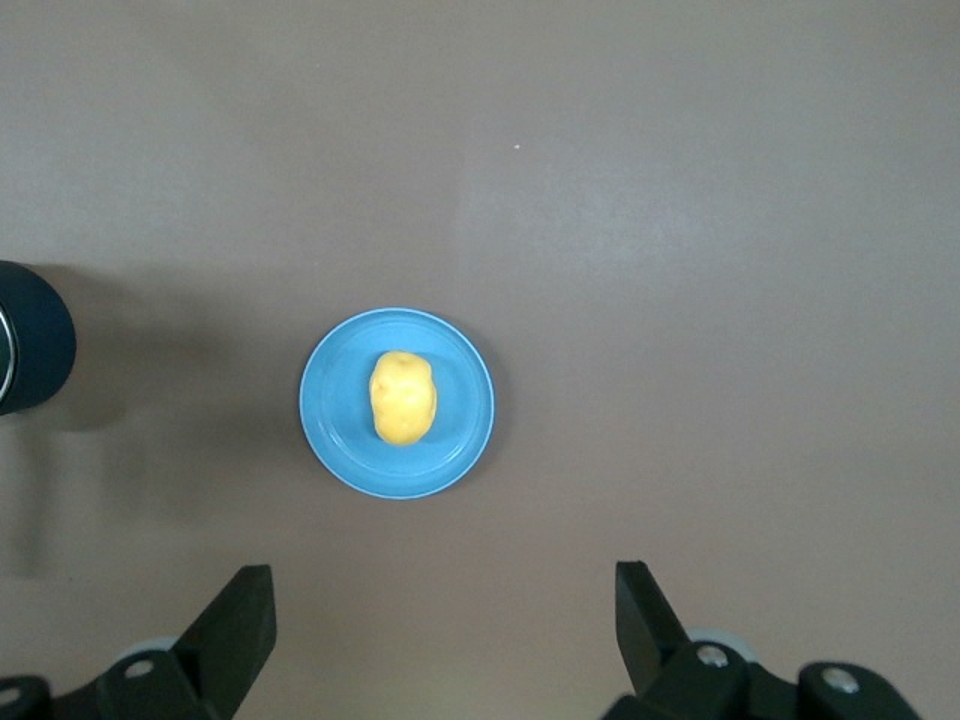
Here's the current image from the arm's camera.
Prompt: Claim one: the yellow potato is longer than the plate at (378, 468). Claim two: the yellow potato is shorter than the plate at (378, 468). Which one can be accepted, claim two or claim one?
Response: claim two

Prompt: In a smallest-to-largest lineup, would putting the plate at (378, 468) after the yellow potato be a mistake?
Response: no

